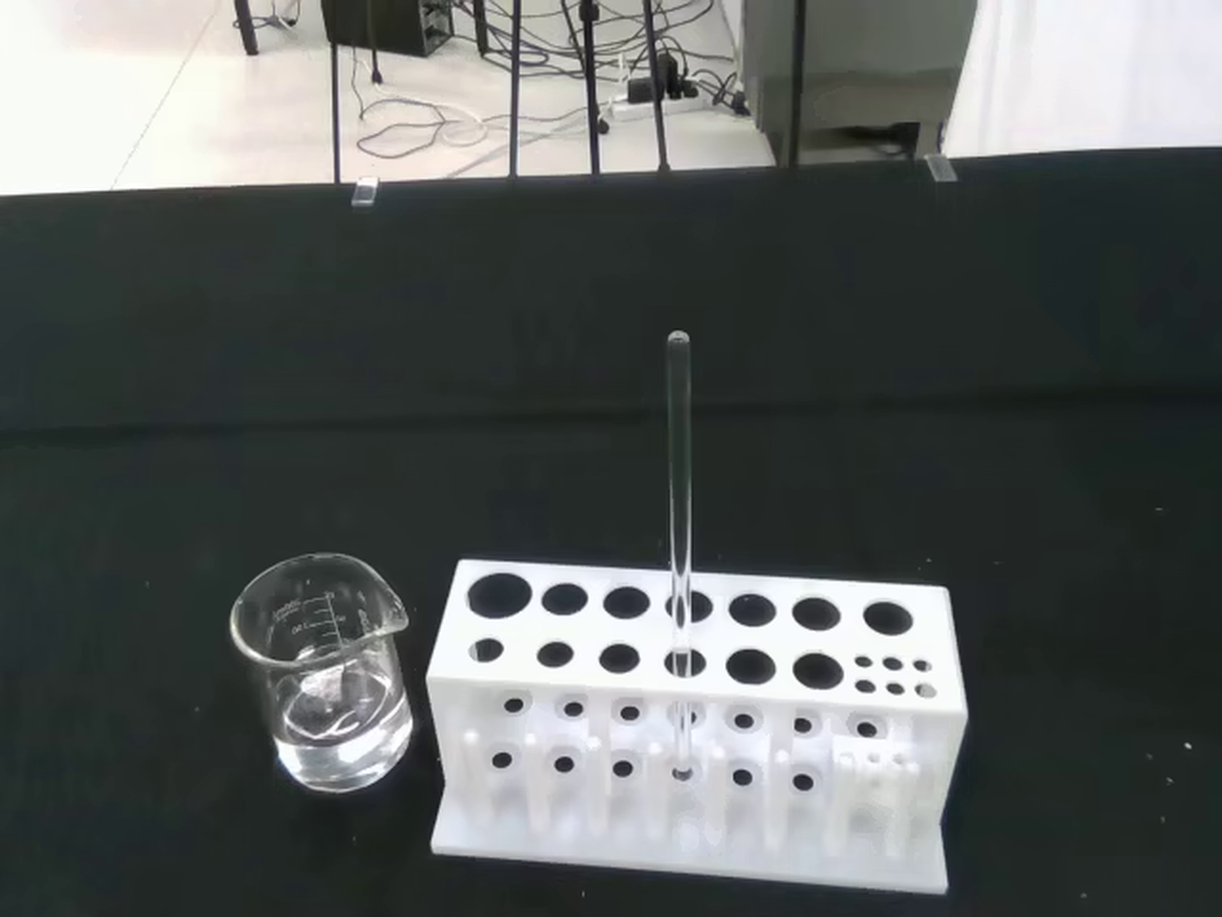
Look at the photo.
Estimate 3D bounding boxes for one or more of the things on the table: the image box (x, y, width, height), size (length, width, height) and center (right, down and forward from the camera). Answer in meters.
1. white test tube rack: [428, 560, 538, 332], [0.224, 0.099, 0.089], [0.036, 0.120, 0.531] m
2. glass beaker: [231, 554, 181, 239], [0.071, 0.068, 0.098], [-0.131, 0.101, 0.551] m

